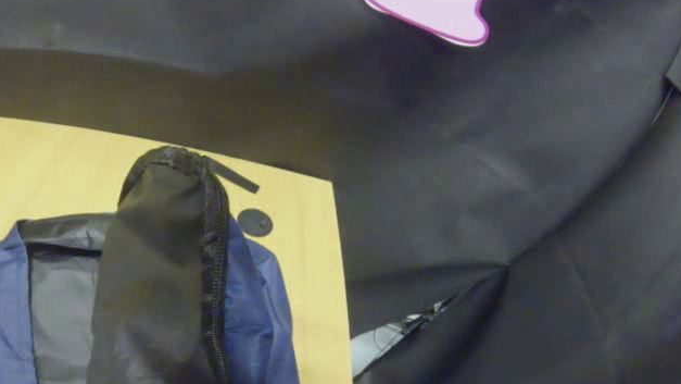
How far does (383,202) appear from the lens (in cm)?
69.1

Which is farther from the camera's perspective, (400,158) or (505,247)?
(505,247)

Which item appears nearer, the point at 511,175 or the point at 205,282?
the point at 205,282

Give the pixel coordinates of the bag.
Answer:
[128,302]

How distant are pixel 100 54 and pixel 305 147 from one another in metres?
0.38

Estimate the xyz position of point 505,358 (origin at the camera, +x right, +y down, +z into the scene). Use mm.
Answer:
(374, 358, 629)

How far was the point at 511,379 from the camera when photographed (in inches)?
23.16

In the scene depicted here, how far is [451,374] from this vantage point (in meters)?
0.73

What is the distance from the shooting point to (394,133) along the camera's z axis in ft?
1.89

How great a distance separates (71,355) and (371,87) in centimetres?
54.4

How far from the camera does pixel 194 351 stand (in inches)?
4.79

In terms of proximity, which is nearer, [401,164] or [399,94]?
[399,94]

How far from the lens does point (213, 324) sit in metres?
0.13

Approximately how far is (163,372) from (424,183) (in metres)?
0.58

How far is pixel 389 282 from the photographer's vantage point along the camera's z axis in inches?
34.12

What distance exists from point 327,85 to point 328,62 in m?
0.04

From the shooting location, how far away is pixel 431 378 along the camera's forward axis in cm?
78.3

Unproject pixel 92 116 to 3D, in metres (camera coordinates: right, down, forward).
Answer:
(-0.416, -0.180, 0.518)
